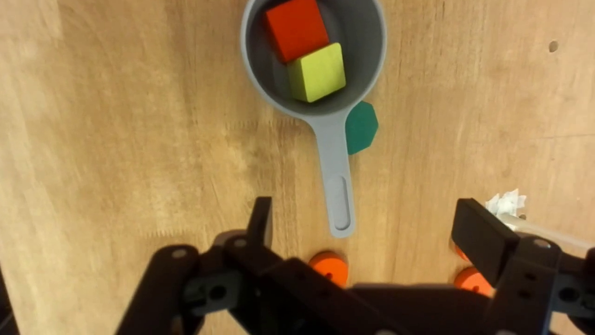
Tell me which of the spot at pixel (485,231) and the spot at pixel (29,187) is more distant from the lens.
the spot at pixel (29,187)
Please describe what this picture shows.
The picture shows a wooden surface viewed from above, with a grey toy pan containing a red block and a yellow block, a green piece beside its handle, some orange round objects, and black gripper parts along the bottom edge.
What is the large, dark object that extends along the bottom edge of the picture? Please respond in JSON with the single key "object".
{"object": "black robot gripper"}
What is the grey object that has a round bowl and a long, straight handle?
A toy pan
